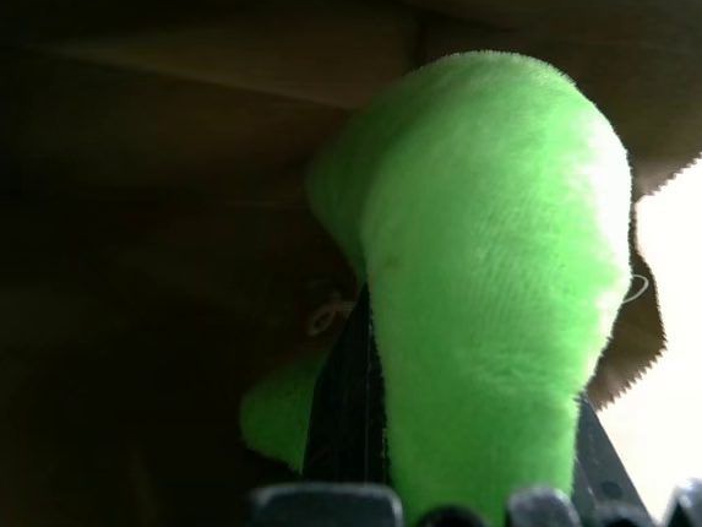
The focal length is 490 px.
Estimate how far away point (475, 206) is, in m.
0.062
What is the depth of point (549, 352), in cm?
5.7
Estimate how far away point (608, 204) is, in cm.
6.3
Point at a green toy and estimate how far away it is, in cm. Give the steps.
Pixel: (489, 295)
Endpoints: (374, 320), (630, 247)
Size in the image = sqrt((630 - 374)^2 + (320 - 247)^2) = 266 px
True size: about 3.5 cm
Distance = focal length * true size / size in the image = 490 * 3.5 / 266 = 6.4 cm
